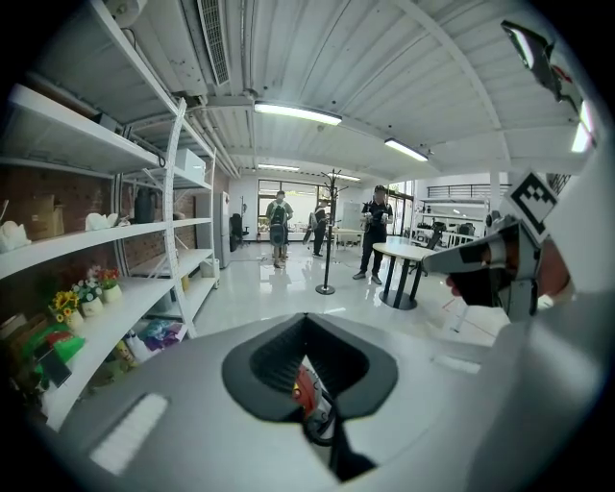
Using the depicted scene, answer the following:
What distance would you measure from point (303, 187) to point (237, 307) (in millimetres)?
5165

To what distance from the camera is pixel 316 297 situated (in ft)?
6.23

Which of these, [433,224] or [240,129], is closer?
[240,129]

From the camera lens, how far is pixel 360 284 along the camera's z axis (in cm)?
231.6

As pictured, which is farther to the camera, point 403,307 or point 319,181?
point 319,181

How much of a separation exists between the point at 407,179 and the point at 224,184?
6.29 meters

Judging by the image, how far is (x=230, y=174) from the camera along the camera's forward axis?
4.33m

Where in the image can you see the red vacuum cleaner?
[305, 388]

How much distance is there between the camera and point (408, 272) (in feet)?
9.53

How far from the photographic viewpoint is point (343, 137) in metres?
2.68

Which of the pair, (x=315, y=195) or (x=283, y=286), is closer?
(x=283, y=286)

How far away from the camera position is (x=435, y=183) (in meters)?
5.25

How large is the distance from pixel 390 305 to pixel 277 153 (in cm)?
422.6

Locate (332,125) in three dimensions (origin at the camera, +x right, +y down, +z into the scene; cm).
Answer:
(48.8, -237.1, 226.2)

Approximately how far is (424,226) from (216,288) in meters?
5.10

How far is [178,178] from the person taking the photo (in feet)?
3.29

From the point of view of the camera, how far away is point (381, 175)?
174.23 inches

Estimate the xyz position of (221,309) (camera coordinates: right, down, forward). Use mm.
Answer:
(-966, 692, 1449)
